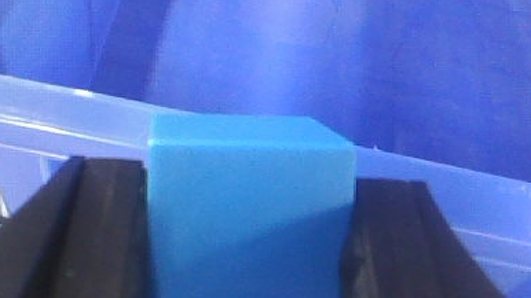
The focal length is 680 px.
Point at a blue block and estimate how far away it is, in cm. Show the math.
Position in the image: (251, 192)
Opposite edges: (150, 230), (344, 233)
Apparent size = sqrt((344 - 150)^2 + (233 - 230)^2) = 194 px
Actual size: about 3.1 cm
Depth = focal length * actual size / apparent size = 680 * 3.1 / 194 = 10.9 cm
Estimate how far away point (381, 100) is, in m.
0.440
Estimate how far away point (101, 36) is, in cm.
41.3
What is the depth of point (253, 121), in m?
0.115
